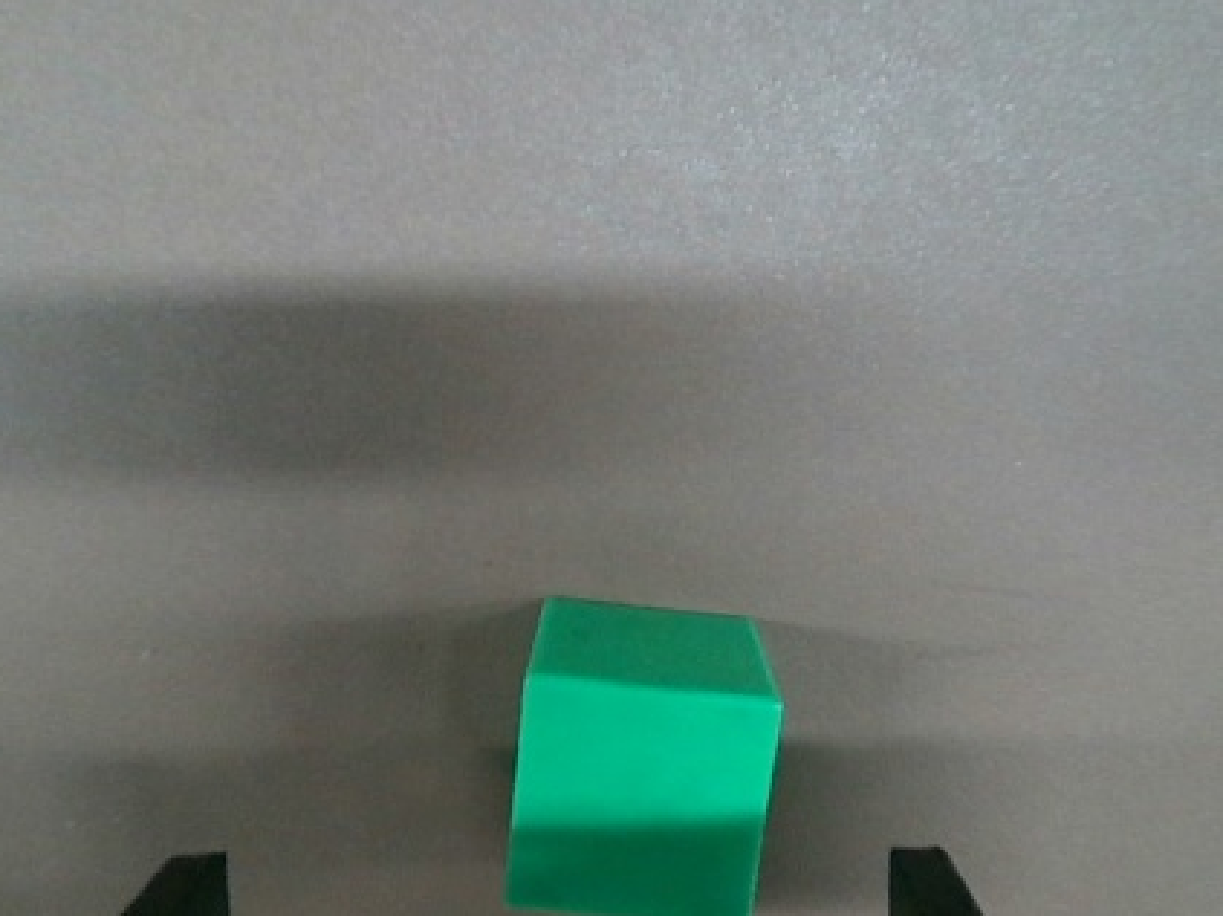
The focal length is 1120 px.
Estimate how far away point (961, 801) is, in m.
0.183
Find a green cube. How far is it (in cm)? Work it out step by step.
Pixel: (643, 758)
Edge pixels: (514, 751), (773, 777)
Span in the image = √((773 - 514)² + (777 - 751)²) = 260 px
True span ≈ 3.3 cm
Distance from the camera = focal length × true span / span in the image = 1120 × 3.3 / 260 = 14.2 cm
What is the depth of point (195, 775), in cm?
18.1
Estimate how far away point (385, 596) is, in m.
0.175
